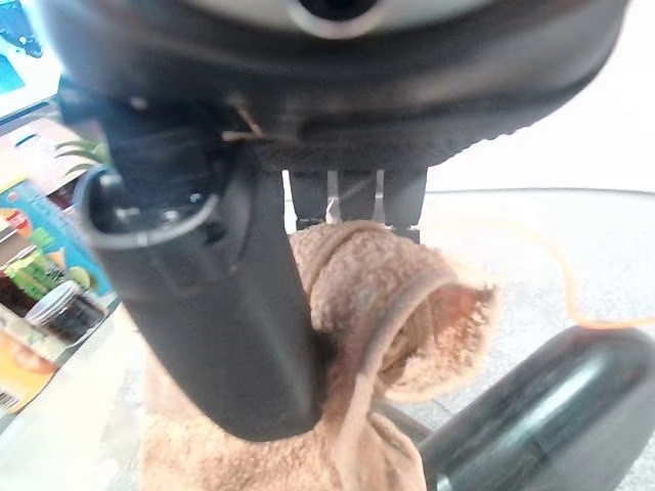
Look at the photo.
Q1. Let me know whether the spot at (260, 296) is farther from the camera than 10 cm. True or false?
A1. false

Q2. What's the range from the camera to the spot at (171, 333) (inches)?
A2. roughly 2.4 in

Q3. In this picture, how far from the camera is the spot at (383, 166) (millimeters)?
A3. roughly 68 mm

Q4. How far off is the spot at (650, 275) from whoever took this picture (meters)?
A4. roughly 0.178 m

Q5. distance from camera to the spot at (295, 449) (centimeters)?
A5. roughly 8.0 cm

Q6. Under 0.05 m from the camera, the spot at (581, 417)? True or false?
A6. false

